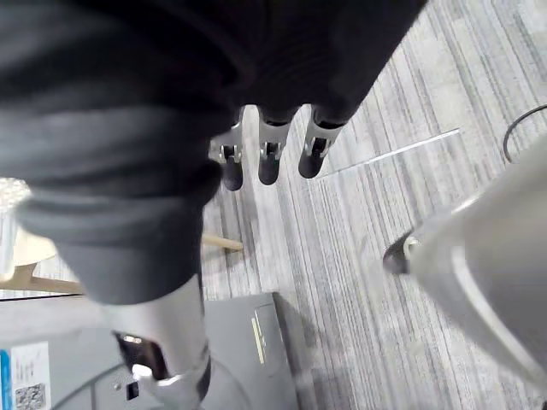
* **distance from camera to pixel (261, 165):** 0.179 meters
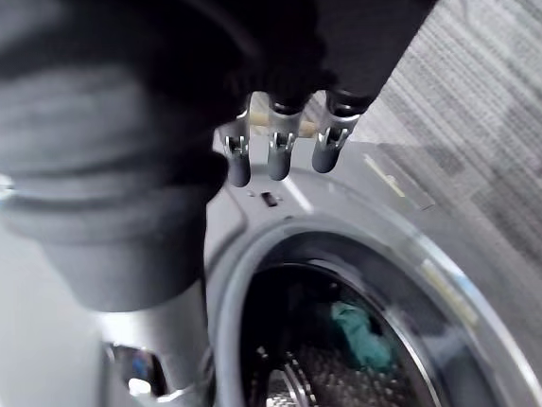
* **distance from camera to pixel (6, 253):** 0.154 meters
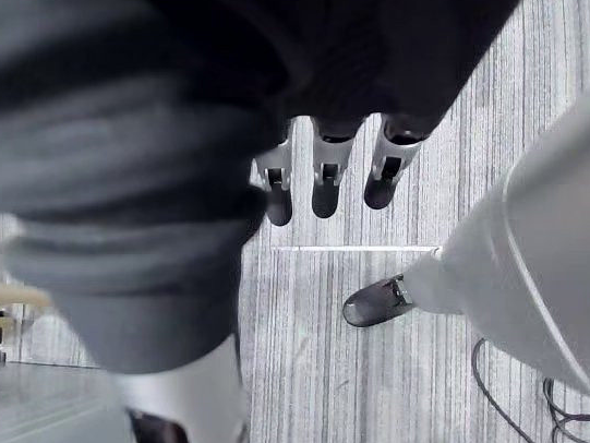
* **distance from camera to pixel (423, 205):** 0.574 meters
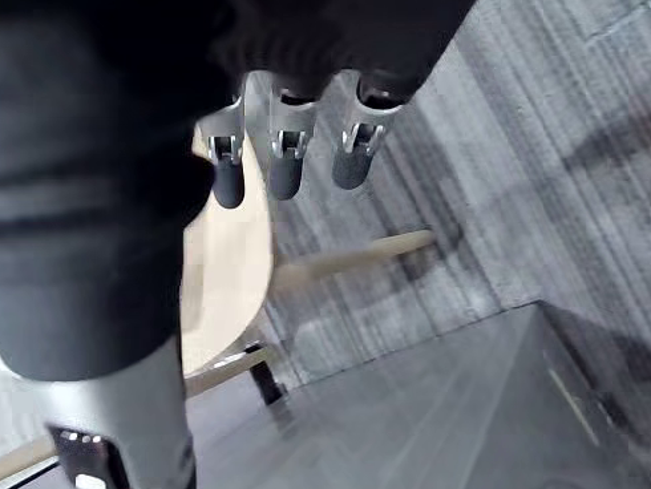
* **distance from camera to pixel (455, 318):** 0.633 meters
